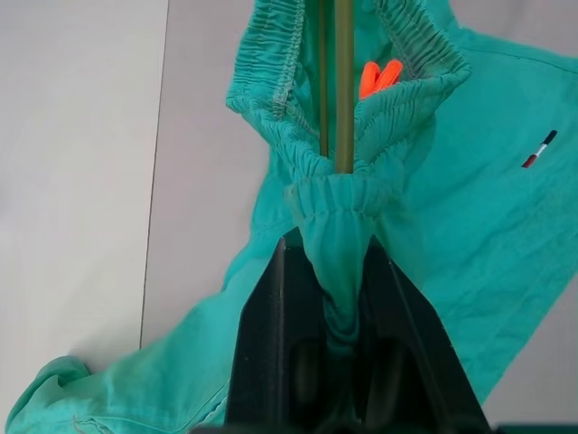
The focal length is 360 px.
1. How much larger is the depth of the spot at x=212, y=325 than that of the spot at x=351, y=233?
around 168 millimetres
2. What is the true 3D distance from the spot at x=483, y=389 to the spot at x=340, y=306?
around 169 millimetres
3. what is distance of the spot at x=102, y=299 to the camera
around 283 millimetres
